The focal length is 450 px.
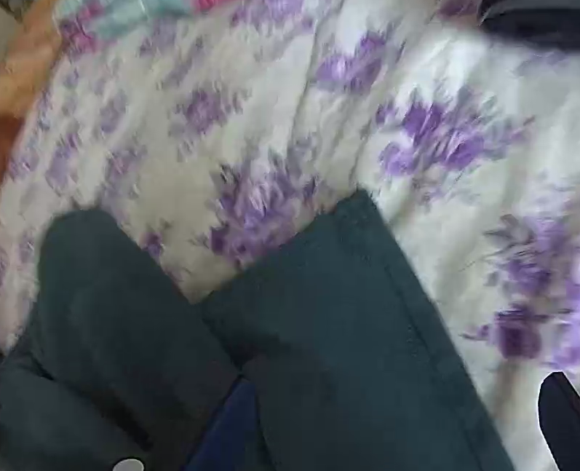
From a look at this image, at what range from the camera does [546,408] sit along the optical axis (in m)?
0.088

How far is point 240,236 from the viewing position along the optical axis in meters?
0.213

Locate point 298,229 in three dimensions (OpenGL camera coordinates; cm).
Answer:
(0.3, 0.2, -19.4)

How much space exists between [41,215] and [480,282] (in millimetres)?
444

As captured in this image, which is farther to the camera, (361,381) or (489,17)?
(489,17)

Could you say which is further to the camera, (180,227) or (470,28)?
(180,227)

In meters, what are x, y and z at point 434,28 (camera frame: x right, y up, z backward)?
(0.063, 0.099, -0.188)

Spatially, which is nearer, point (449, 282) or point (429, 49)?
point (449, 282)

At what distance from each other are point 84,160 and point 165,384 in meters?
0.285

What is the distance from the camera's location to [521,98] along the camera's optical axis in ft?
0.488

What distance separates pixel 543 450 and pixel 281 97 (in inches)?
7.85

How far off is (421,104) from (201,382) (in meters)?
0.146

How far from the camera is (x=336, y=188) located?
18.8cm

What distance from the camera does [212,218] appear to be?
228mm

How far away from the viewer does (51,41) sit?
0.590m

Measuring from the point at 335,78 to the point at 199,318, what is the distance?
130 millimetres

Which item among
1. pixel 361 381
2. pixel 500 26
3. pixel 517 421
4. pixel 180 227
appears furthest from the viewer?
pixel 180 227

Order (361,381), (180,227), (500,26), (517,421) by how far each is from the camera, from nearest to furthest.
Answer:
(517,421)
(361,381)
(500,26)
(180,227)

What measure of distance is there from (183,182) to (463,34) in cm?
16.6

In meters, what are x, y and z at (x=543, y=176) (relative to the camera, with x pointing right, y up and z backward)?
(0.085, 0.021, -0.134)

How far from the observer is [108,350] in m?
0.211

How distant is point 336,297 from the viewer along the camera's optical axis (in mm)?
157

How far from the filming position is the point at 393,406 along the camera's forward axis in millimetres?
132
